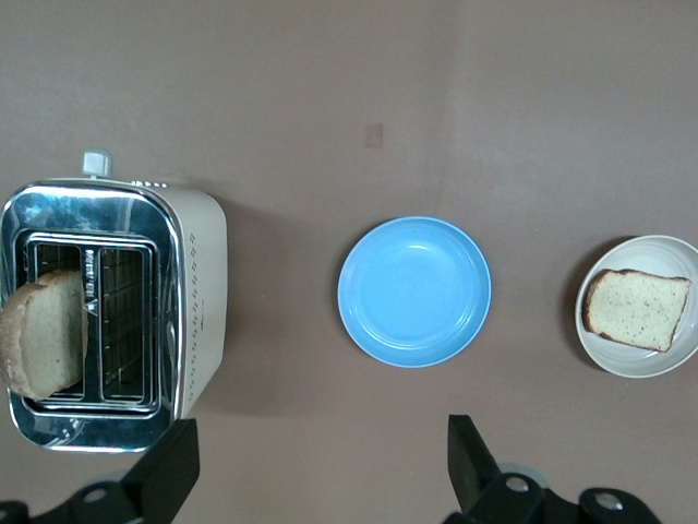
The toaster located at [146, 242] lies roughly 26.6 cm from the fingertips.
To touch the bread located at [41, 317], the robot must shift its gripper 24.3 cm left, 0.6 cm up and 17.7 cm forward.
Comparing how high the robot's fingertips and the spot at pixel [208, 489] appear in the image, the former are higher.
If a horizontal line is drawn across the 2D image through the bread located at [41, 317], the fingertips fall below it.
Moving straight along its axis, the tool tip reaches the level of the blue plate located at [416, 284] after 39.3 cm.
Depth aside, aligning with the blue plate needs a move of 9.3 cm right and 0.5 cm up.
